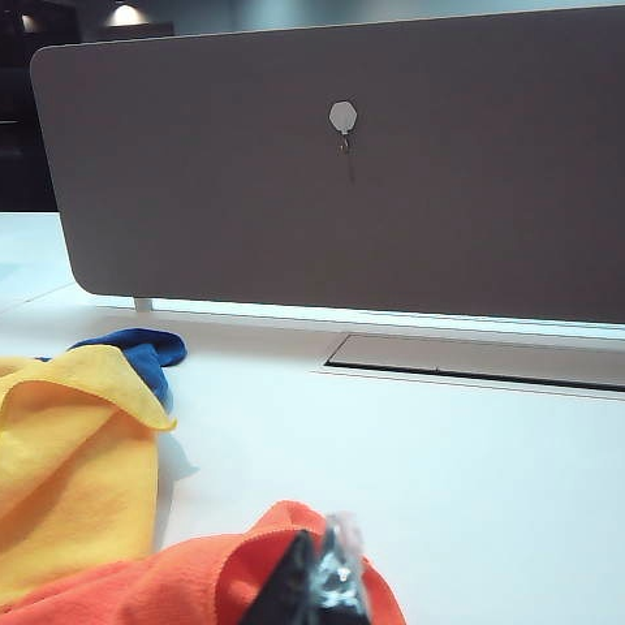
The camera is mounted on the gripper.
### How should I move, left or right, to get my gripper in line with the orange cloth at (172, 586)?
Left.

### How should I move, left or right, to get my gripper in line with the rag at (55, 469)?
Left.

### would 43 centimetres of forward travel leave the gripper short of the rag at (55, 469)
No.

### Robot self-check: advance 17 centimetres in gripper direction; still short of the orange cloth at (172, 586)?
No.

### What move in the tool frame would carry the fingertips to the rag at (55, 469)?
Left: 19.1 centimetres, down: 19.2 centimetres, forward: 19.4 centimetres.

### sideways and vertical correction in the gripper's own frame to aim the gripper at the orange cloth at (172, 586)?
Left: 8.1 centimetres, down: 15.6 centimetres.

